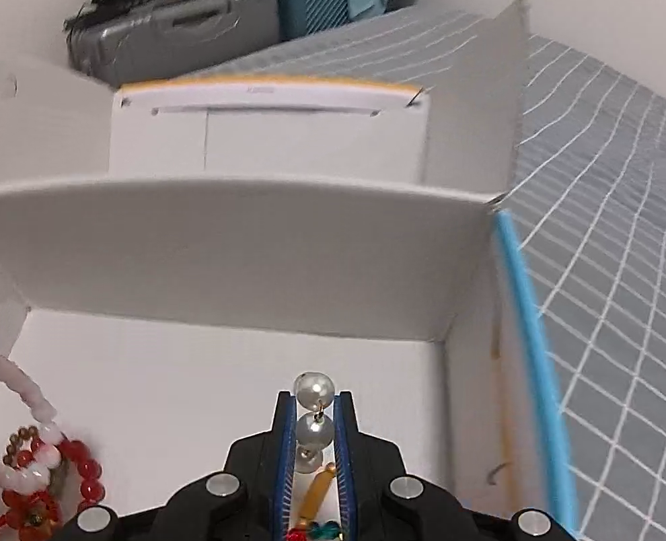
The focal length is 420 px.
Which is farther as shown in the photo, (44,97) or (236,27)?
(236,27)

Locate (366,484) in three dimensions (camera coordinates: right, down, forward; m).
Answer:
(0.007, 0.043, 0.076)

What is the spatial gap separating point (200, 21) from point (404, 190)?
774 millimetres

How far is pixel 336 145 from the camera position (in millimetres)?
401

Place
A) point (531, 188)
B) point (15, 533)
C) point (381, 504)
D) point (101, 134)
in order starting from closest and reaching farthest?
point (381, 504), point (15, 533), point (101, 134), point (531, 188)

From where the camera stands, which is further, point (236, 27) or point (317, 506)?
point (236, 27)

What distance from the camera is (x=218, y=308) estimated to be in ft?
0.844

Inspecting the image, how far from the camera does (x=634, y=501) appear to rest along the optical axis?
186 millimetres

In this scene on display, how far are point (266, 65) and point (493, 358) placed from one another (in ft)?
2.321

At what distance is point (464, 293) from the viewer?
0.748ft

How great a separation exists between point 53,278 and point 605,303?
45.1cm

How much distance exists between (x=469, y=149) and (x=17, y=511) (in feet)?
1.182

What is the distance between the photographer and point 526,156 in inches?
20.33

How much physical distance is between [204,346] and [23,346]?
154mm

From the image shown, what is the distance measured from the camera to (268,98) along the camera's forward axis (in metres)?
0.393

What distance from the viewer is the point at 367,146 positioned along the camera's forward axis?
401mm

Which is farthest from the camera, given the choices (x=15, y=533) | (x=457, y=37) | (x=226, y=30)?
(x=457, y=37)

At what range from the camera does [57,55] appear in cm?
69.8

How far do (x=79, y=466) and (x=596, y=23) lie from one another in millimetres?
1270

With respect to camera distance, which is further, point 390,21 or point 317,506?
point 390,21

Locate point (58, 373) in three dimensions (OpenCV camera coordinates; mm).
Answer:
(-193, 69, 239)

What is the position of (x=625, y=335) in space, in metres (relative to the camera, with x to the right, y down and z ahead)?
(0.254, 0.050, 0.291)

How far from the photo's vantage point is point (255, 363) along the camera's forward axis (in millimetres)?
255
